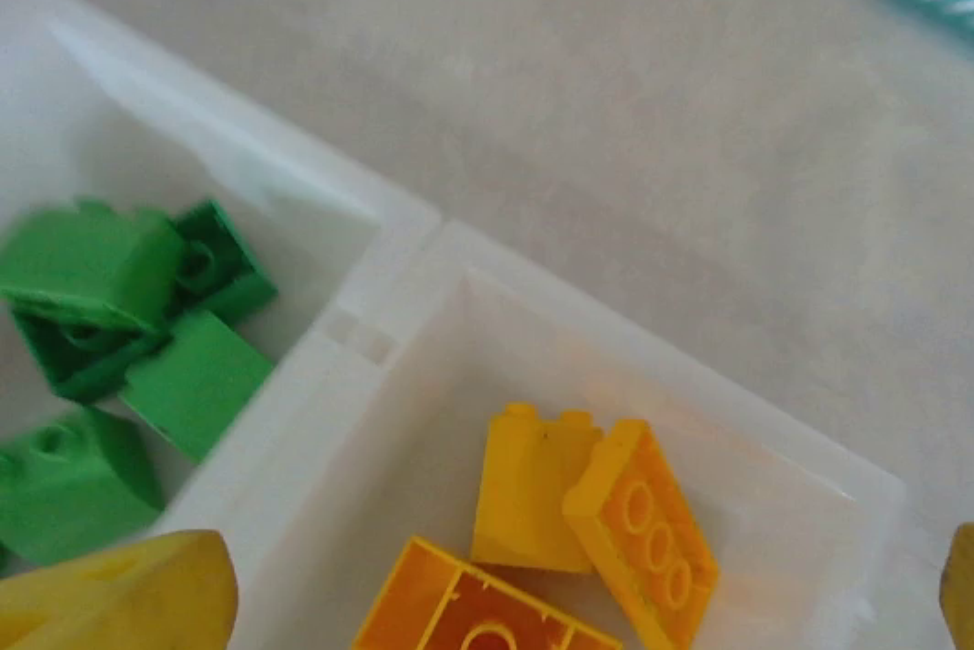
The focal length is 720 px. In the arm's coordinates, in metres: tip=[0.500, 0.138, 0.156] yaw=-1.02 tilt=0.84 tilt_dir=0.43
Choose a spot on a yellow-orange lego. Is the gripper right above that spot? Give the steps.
Yellow-orange lego: at (628, 513)
Spot straight below the gripper: (539, 576)
Gap right in the picture: about 0.022 m
Gap up in the picture: about 0.015 m
Picture right, in the arm's axes = (cos(yaw), sin(yaw)) = (cos(-1.02), sin(-1.02)) = (0.523, -0.852)
Picture up, in the arm's axes = (-sin(yaw), cos(yaw)) = (0.852, 0.523)
Move = gap right * picture right + gap up * picture up = 0.022 * (0.523, -0.852) + 0.015 * (0.852, 0.523) = (0.024, -0.011) m
New position = tip + move = (0.500, 0.138) + (0.024, -0.011) = (0.524, 0.127) m
Length of the move = sqrt(0.024^2 + (-0.011)^2) = 0.026 m
Lined up (within 0.02 m)? 0.026 >= 0.02, so no
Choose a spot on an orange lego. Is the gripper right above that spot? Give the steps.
Orange lego: at (535, 458)
Spot straight below the gripper: (539, 576)
Gap right in the picture: about -0.001 m
Gap up in the picture: about 0.030 m
Picture right, in the arm's axes = (cos(yaw), sin(yaw)) = (cos(-1.02), sin(-1.02)) = (0.523, -0.852)
Picture up, in the arm's axes = (-sin(yaw), cos(yaw)) = (0.852, 0.523)
Move = gap right * picture right + gap up * picture up = -0.001 * (0.523, -0.852) + 0.030 * (0.852, 0.523) = (0.025, 0.017) m
New position = tip + move = (0.500, 0.138) + (0.025, 0.017) = (0.525, 0.155) m
Length of the move = sqrt(0.025^2 + 0.017^2) = 0.030 m
Lined up (within 0.02 m)? 0.030 >= 0.02, so no
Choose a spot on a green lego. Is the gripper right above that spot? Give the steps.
Green lego: at (189, 390)
Spot straight below the gripper: (539, 576)
Gap right in the picture: about -0.095 m
Gap up in the picture: about 0.046 m
Picture right, in the arm's axes = (cos(yaw), sin(yaw)) = (cos(-1.02), sin(-1.02)) = (0.523, -0.852)
Picture up, in the arm's axes = (-sin(yaw), cos(yaw)) = (0.852, 0.523)
Move = gap right * picture right + gap up * picture up = -0.095 * (0.523, -0.852) + 0.046 * (0.852, 0.523) = (-0.010, 0.105) m
New position = tip + move = (0.500, 0.138) + (-0.010, 0.105) = (0.490, 0.243) m
Length of the move = sqrt((-0.010)^2 + 0.105^2) = 0.105 m
Lined up (within 0.02 m)? 0.105 >= 0.02, so no
